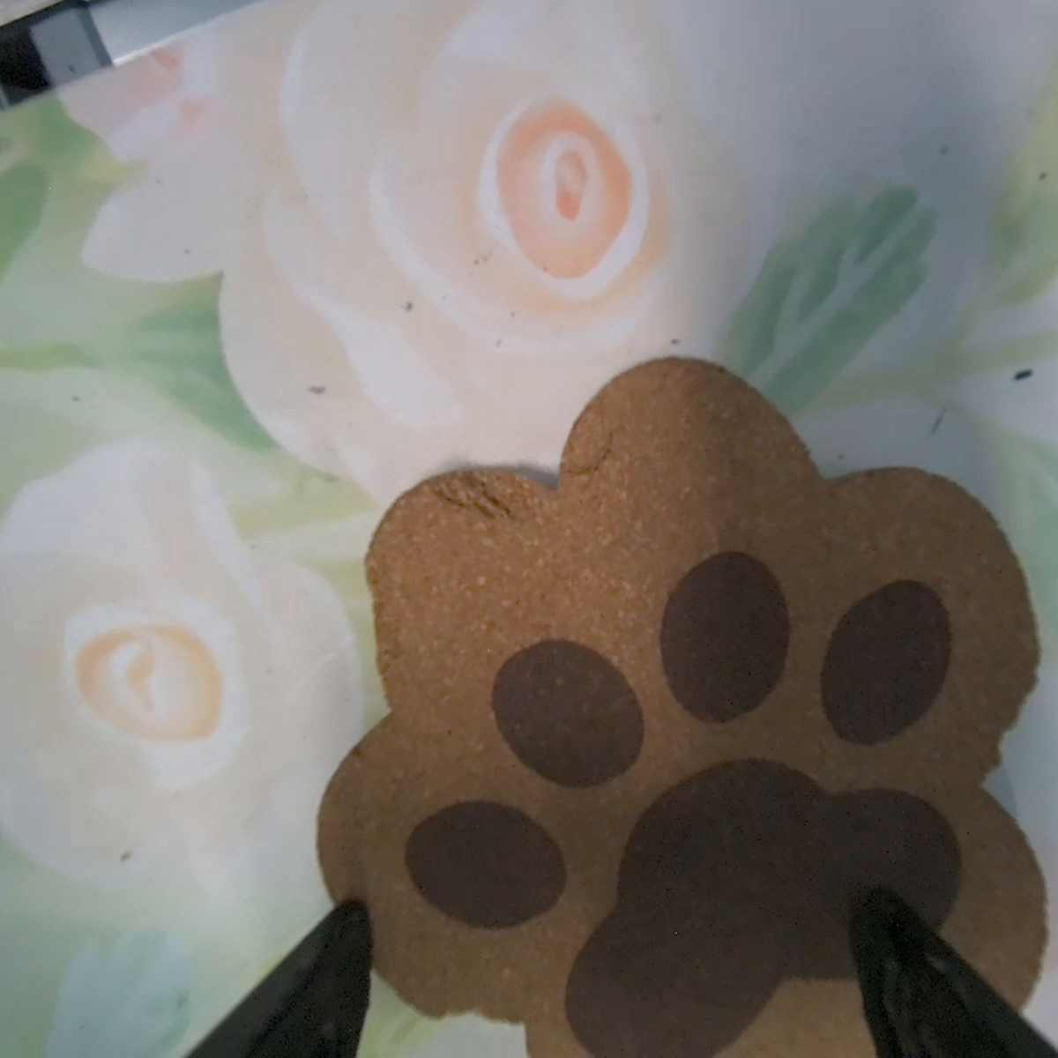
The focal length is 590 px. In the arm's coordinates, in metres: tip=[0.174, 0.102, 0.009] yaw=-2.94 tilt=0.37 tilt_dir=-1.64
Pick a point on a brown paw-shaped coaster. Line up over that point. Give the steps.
Brown paw-shaped coaster: at (708, 655)
Where the gripper would land: (609, 916)
Error right in the image ≈ 0.016 m
Error up in the image ≈ 0.038 m
Image right, in the arm's axes = (cos(yaw), sin(yaw)) = (cos(-2.94), sin(-2.94)) = (-0.980, -0.200)
Image up, in the arm's axes = (-sin(yaw), cos(yaw)) = (0.200, -0.980)
Move = error right × image right + error up × image up = 0.016 × (-0.980, -0.200) + 0.038 × (0.200, -0.980) = (-0.008, -0.040) m
Target = tip + move = (0.174, 0.102) + (-0.008, -0.040) = (0.166, 0.062) m
Length of the move = √((-0.008)² + (-0.040)²) = 0.041 m
Already lined up (within 0.02 m)? 0.041 ≥ 0.02, so no
